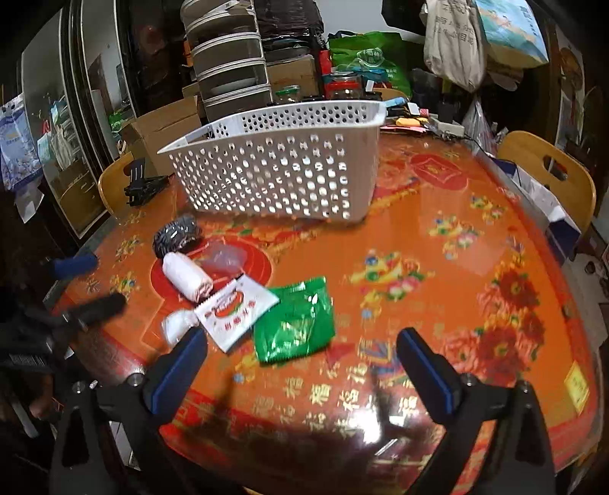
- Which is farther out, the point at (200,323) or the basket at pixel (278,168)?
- The basket at pixel (278,168).
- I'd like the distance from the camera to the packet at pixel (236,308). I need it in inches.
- About 7.6 inches.
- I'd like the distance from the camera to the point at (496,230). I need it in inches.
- About 9.2 inches.
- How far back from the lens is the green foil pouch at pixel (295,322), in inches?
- About 6.8 inches.
